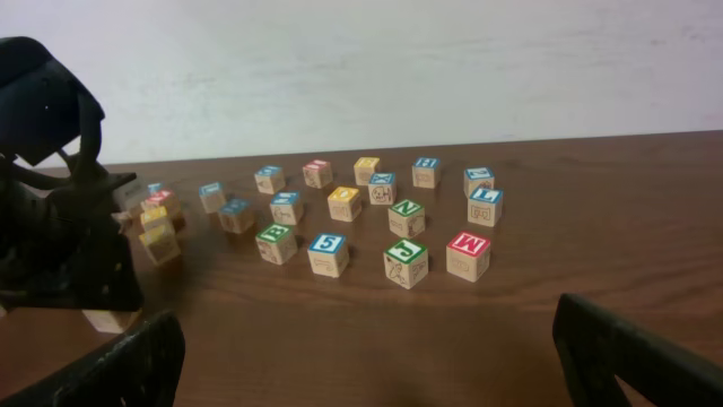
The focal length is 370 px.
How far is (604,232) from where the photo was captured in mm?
369

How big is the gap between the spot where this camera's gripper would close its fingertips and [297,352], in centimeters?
22.5

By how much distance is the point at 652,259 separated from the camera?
329 millimetres

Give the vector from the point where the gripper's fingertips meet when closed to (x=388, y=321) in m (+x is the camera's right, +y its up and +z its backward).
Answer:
(0.026, -0.066, -0.215)

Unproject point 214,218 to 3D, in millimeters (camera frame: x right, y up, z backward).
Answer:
(-196, -23, -498)

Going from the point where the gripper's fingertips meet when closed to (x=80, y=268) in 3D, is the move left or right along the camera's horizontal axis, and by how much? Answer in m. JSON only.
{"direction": "left", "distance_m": 0.204}

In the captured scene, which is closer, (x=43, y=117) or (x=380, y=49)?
(x=43, y=117)

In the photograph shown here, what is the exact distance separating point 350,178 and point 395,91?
157mm

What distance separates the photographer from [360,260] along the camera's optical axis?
38.3cm

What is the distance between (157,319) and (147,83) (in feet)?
2.238

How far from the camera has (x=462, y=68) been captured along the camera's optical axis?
0.541 m

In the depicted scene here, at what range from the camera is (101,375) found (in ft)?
0.216

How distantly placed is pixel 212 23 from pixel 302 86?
0.166 metres

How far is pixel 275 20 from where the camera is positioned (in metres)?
0.551

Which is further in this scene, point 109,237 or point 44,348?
point 44,348

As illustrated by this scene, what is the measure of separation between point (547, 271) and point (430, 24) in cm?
37.2

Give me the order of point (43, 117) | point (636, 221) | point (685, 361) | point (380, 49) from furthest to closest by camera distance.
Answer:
point (380, 49) > point (636, 221) > point (43, 117) > point (685, 361)

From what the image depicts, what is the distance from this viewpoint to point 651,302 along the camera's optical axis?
11.42 inches

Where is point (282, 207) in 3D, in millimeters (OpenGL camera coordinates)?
(-91, -7, -447)

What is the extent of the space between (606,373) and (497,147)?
0.535m

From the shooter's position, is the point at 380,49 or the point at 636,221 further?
the point at 380,49

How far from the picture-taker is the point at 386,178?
0.466m

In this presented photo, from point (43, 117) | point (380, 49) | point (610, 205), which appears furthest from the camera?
point (380, 49)

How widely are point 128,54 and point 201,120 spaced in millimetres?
155

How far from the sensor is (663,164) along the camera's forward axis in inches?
18.31

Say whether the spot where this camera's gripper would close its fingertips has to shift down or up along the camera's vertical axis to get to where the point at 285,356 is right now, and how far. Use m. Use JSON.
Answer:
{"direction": "down", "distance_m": 0.089}

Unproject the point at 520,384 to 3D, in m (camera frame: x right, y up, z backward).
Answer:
(0.111, -0.125, -0.248)
